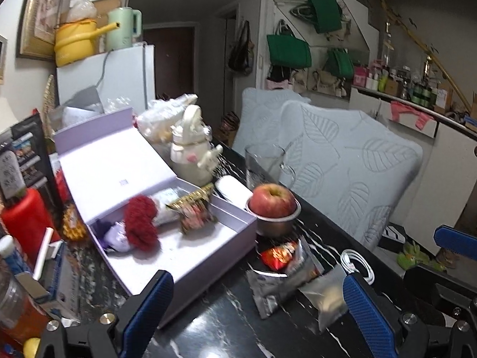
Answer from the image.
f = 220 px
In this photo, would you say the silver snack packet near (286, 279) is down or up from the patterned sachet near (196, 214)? down
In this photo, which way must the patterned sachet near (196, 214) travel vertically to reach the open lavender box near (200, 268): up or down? down
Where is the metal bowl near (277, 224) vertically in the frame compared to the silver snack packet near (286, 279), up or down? up
